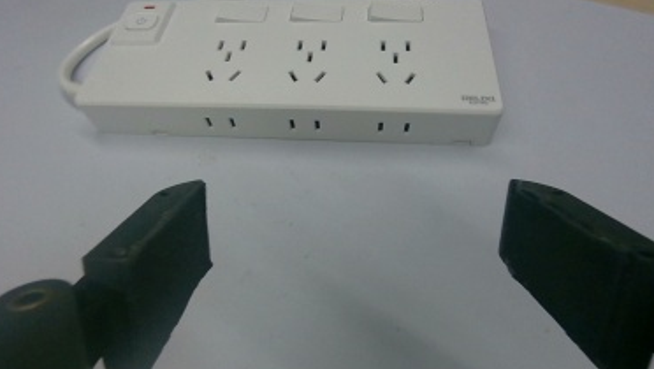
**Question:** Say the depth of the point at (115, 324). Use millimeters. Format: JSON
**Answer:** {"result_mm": 67}

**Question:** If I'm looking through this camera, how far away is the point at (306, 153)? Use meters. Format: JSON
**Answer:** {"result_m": 0.194}

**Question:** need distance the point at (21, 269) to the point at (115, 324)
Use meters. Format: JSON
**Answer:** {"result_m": 0.144}

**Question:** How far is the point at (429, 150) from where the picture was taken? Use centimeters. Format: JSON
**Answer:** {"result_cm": 19.1}

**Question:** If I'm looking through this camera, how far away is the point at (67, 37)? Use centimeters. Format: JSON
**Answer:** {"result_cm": 25.5}

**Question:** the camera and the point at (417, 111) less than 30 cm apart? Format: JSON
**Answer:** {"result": true}

